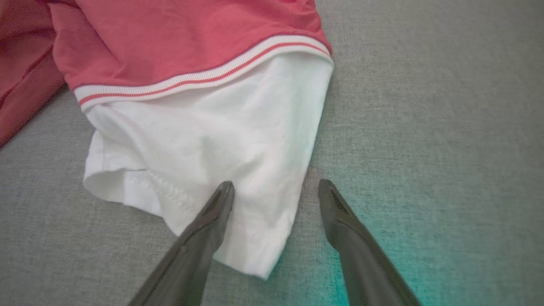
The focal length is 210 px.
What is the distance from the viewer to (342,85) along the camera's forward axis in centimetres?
12.9

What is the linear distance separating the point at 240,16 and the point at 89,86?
0.105 m

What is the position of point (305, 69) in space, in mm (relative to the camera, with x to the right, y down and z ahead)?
(19, -58, 119)

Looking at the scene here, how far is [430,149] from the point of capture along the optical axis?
10.7 centimetres

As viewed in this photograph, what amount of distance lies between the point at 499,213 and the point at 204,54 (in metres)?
0.182

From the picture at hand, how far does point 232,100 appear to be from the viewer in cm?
11.9

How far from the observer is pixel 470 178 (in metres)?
0.100

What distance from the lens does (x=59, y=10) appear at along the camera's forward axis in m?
0.131

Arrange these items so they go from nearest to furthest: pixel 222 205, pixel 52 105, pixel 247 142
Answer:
pixel 222 205 → pixel 247 142 → pixel 52 105

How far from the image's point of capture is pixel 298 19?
0.466ft

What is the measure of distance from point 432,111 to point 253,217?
0.115 metres

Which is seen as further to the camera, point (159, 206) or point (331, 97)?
point (331, 97)

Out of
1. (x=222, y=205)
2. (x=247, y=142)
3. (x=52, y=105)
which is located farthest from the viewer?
(x=52, y=105)

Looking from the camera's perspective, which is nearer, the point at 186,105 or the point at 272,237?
the point at 272,237

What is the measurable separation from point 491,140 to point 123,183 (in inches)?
7.66

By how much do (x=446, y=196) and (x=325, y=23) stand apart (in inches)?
5.80

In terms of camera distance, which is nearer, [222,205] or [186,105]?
[222,205]

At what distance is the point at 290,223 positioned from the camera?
0.322 feet

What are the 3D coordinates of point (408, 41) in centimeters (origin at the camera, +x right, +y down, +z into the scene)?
(9.6, -9.2, 14.5)

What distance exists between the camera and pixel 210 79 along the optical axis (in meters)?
0.125

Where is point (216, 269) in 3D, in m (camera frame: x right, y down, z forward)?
(-0.026, 0.045, 0.096)

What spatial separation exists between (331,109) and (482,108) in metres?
0.086

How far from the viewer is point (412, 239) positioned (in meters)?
0.092
